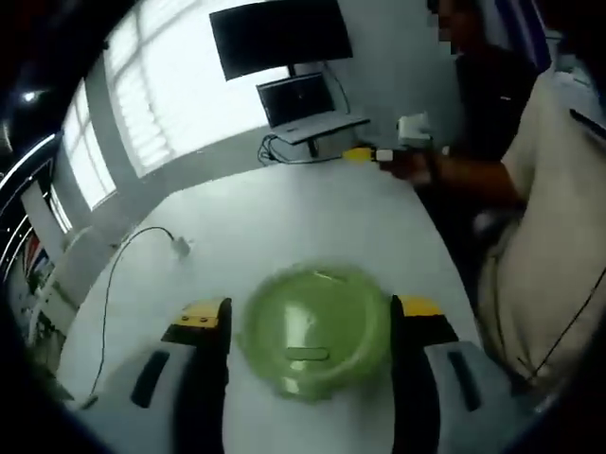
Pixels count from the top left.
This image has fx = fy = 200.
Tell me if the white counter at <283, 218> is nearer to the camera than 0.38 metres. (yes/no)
no
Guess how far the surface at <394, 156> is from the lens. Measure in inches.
14
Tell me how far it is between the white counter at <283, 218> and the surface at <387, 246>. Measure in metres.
0.26
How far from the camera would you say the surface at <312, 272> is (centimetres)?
23
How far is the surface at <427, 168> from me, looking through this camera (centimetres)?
36
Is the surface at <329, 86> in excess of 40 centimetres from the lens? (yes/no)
yes
